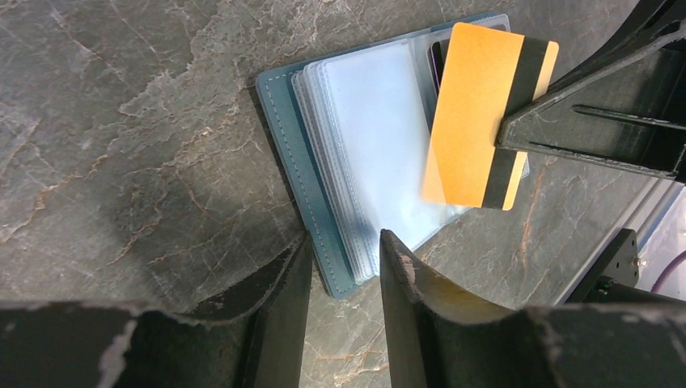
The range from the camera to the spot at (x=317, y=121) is 0.136 meters.
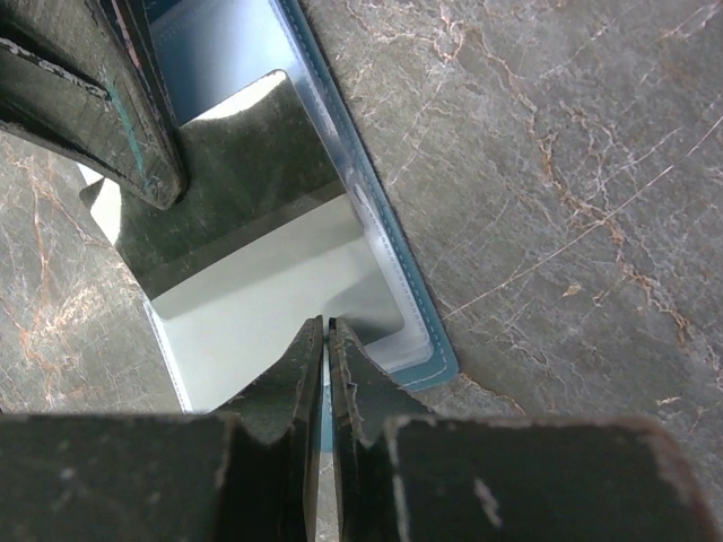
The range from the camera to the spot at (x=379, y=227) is 0.153 meters.
